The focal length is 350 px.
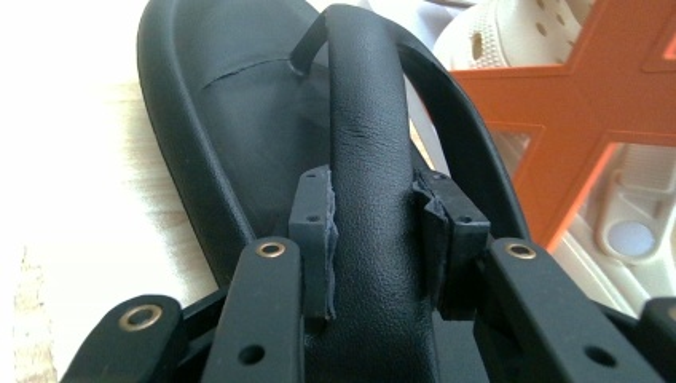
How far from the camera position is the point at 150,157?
0.467 ft

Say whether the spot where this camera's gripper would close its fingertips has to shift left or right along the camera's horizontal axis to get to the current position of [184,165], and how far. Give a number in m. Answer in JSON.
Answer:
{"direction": "left", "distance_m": 0.054}

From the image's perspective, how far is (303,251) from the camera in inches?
2.99

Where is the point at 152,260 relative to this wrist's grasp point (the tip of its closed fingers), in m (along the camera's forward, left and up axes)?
(0.015, 0.078, -0.023)

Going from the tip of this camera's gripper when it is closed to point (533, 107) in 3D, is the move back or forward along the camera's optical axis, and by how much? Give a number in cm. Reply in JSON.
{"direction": "forward", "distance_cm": 4.8}

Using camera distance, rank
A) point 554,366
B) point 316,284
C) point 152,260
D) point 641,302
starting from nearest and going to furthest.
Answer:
point 554,366
point 316,284
point 152,260
point 641,302

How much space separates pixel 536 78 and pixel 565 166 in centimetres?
4.2

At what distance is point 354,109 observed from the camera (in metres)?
0.107

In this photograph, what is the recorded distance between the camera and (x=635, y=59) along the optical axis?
127 millimetres

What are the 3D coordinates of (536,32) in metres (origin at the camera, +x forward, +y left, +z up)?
(0.187, -0.108, 0.087)

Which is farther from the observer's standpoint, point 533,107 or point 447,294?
point 533,107

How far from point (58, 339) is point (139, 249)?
34 mm

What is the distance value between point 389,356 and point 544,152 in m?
0.129

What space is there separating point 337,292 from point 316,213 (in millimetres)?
21

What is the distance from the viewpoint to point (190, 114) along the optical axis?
0.101 m

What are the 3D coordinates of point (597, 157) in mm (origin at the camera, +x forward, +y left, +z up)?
(142, -107, 14)

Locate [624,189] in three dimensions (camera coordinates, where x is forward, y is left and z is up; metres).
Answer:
(0.156, -0.130, 0.001)

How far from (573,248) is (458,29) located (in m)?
0.144

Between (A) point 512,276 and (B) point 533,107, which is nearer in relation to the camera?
(A) point 512,276

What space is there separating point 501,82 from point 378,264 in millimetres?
131

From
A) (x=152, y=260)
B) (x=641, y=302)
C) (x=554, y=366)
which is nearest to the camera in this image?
(x=554, y=366)

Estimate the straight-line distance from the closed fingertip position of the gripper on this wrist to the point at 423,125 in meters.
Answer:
0.121

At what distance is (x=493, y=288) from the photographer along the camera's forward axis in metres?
0.069

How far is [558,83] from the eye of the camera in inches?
5.86

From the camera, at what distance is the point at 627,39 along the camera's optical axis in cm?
12.7

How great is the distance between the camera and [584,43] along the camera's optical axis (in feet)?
0.454
